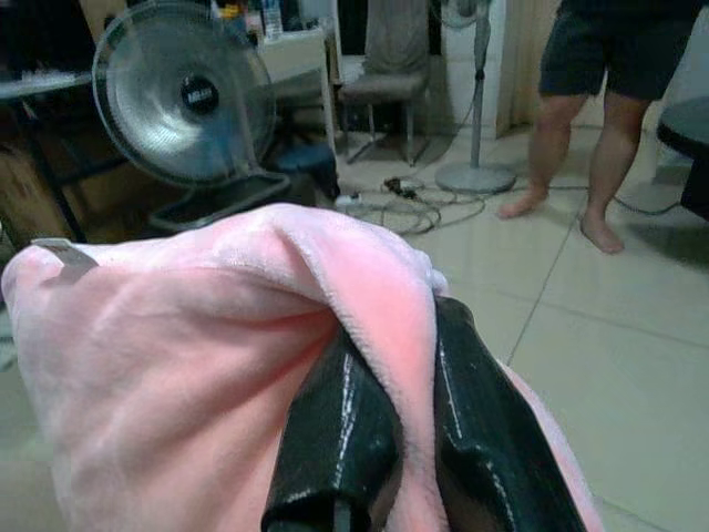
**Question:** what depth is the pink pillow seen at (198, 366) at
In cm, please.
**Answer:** 10.9cm

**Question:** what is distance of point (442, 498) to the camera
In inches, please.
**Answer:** 2.4in

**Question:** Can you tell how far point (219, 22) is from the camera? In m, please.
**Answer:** 1.104m

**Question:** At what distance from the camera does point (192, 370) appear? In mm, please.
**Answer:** 109mm

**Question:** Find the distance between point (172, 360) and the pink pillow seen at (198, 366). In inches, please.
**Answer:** 0.4in

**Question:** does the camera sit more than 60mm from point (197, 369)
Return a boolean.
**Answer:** true

